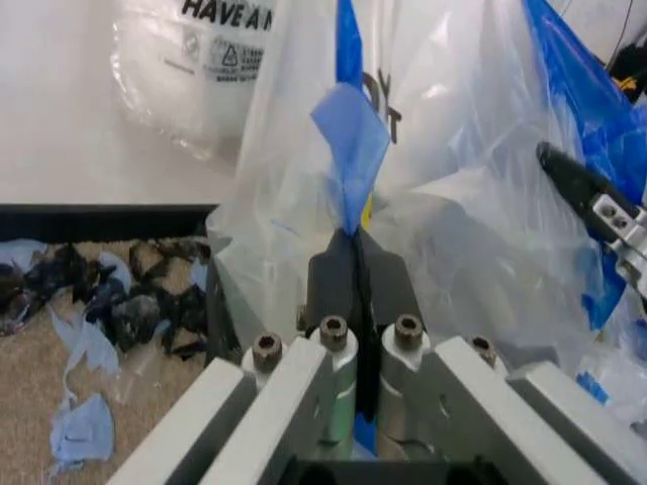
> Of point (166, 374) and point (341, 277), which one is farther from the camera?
point (166, 374)
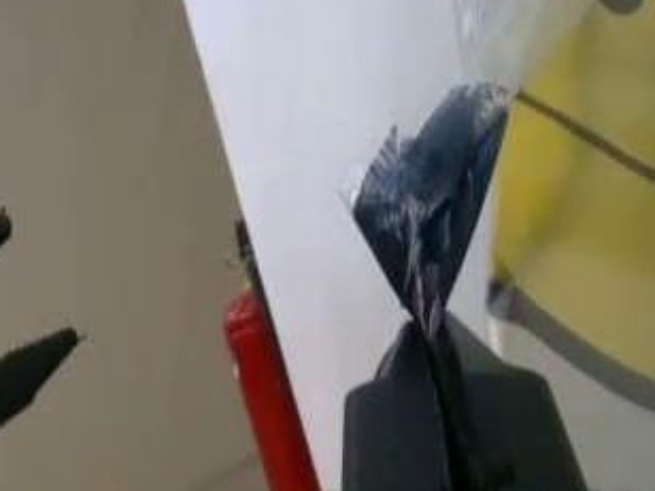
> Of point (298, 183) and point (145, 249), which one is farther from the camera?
point (145, 249)
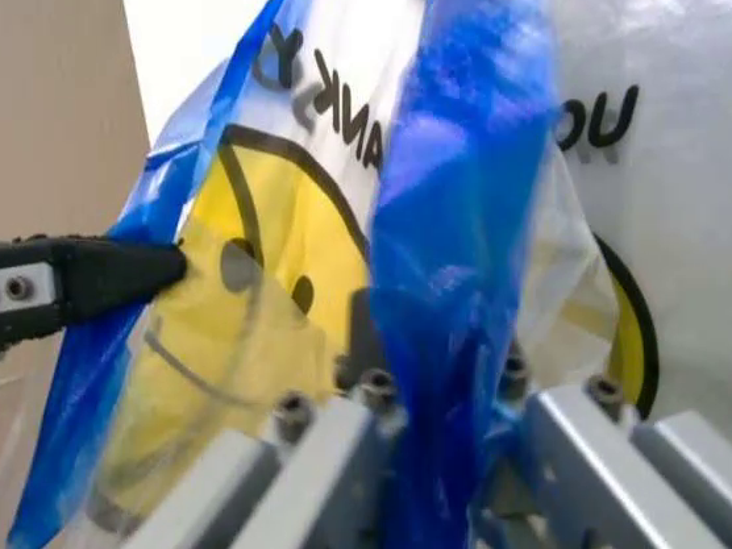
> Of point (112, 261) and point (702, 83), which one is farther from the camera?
point (702, 83)
